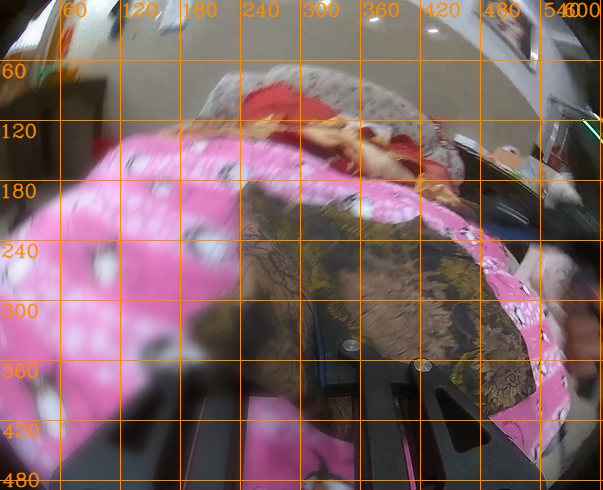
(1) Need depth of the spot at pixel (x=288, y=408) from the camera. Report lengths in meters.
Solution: Around 0.128 m
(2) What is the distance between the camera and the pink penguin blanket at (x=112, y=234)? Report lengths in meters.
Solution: Around 0.180 m
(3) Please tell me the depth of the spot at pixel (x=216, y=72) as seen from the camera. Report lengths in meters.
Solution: Around 0.952 m
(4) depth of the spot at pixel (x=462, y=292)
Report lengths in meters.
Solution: Around 0.255 m
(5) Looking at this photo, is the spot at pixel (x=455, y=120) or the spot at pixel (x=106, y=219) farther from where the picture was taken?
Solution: The spot at pixel (x=455, y=120)
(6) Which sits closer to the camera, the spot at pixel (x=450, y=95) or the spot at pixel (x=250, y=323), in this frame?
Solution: The spot at pixel (x=250, y=323)
